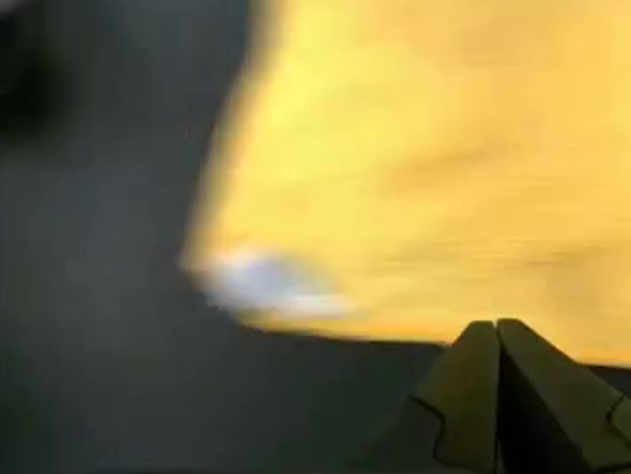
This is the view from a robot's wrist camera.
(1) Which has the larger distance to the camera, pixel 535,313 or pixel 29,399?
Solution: pixel 29,399
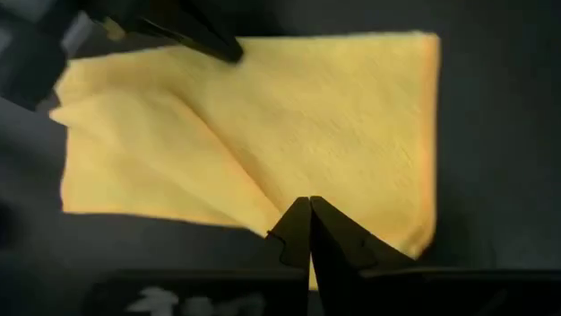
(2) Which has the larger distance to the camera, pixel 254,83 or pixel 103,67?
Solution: pixel 103,67
